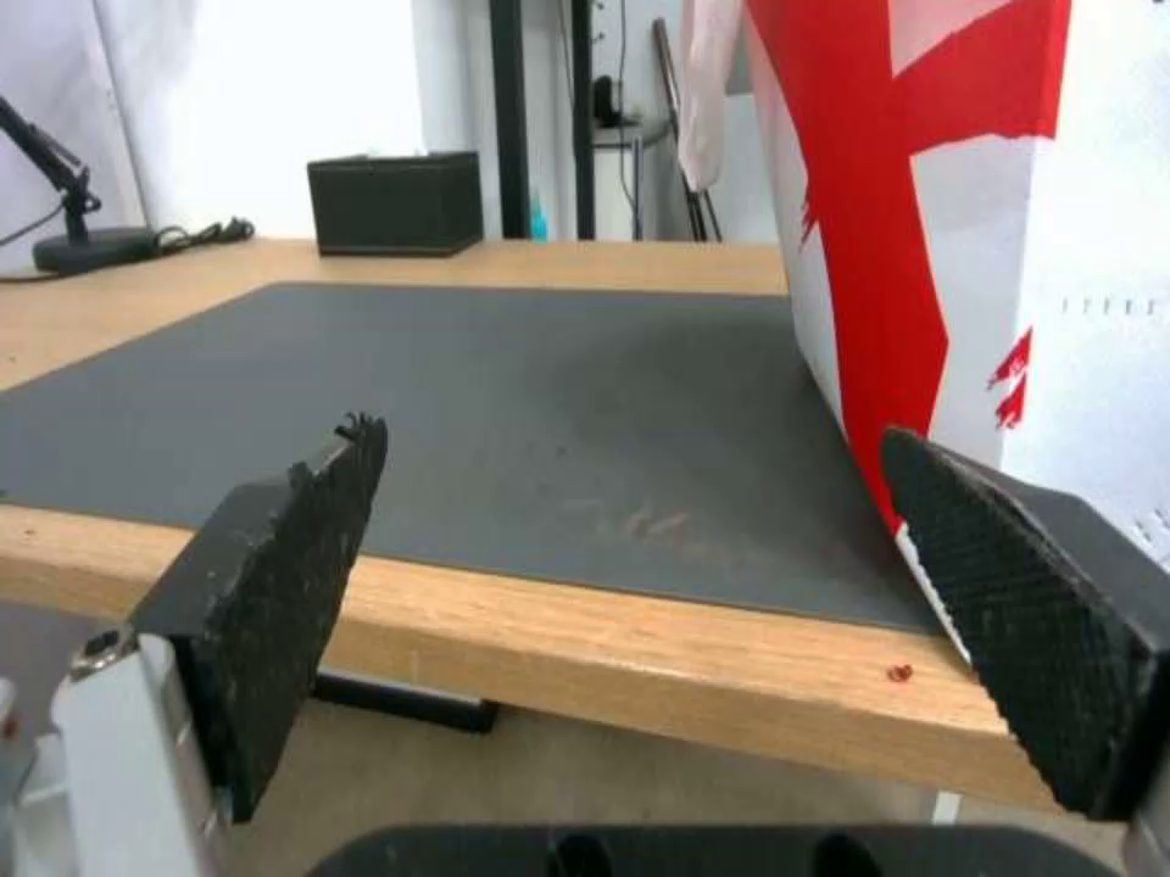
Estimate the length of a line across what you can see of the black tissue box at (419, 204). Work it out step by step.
True size ≈ 22.7 cm
Edges: (314, 209), (480, 202)
Apparent size = √((480 - 314)² + (209 - 202)²) = 166 px
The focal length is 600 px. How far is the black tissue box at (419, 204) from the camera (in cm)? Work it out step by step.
Distance = focal length × true size / apparent size = 600 × 22.7 / 166 = 82.0 cm
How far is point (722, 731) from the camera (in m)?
0.24
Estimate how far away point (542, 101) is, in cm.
143.2
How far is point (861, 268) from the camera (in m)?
0.23
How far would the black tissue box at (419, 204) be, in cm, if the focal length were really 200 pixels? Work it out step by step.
Distance = focal length × true size / apparent size = 200 × 22.7 / 166 = 27.3 cm
